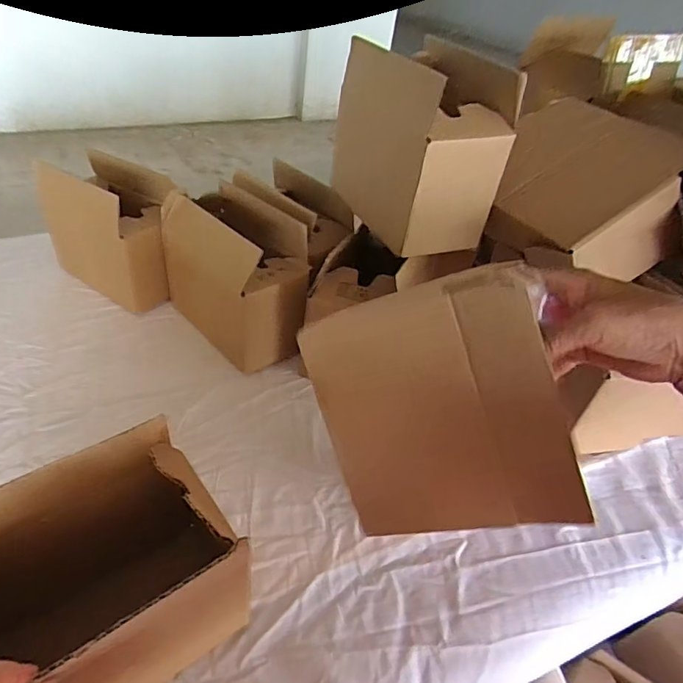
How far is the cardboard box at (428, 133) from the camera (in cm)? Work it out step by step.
Opposite edges: (430, 37), (430, 255)
Real size ~ 21.6 cm
Size in the image = 255 - 37 = 218 px
Focal length ~ 500 px
Distance = focal length * real size / size in the image = 500 * 21.6 / 218 = 49.5 cm
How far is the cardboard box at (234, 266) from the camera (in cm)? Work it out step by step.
Opposite edges: (237, 187), (238, 369)
Real size ~ 21.7 cm
Size in the image = sqrt((238 - 237)**2 + (369 - 187)**2) = 182 px
Distance = focal length * real size / size in the image = 500 * 21.7 / 182 = 59.6 cm
